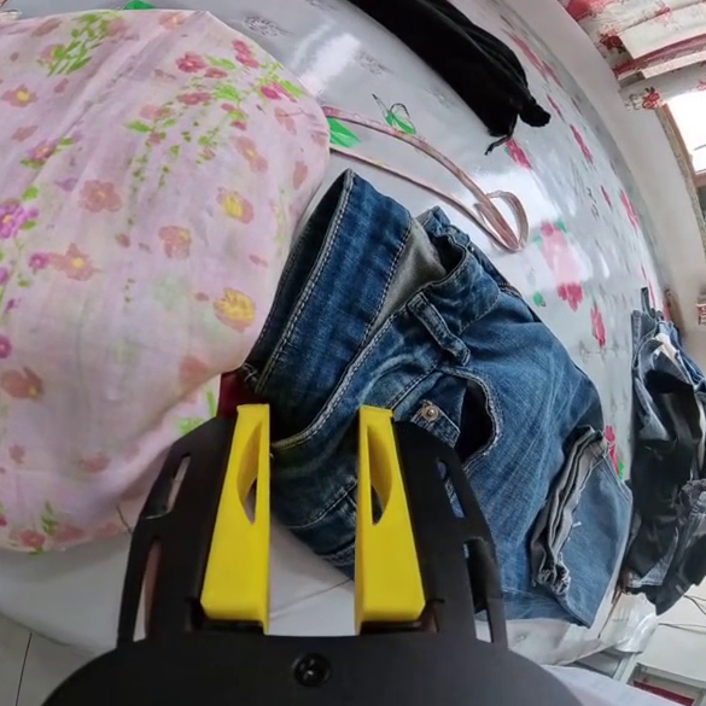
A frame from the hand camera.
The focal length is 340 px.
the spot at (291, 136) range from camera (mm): 179
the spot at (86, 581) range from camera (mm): 123
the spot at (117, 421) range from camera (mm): 104
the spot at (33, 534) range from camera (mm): 91
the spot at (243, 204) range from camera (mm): 142
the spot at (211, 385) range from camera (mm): 154
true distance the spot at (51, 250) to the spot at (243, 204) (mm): 83
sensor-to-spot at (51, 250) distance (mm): 93
